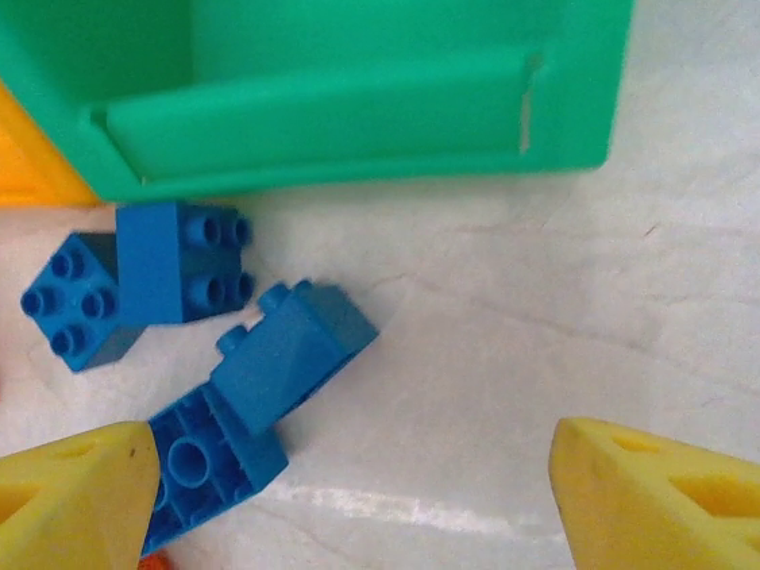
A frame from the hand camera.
The gripper's remaining advance to be level with the green bin at (x=363, y=43) is three inches.
For the fingers to point right at the green bin at (x=363, y=43), the wrist-cam view says move up.
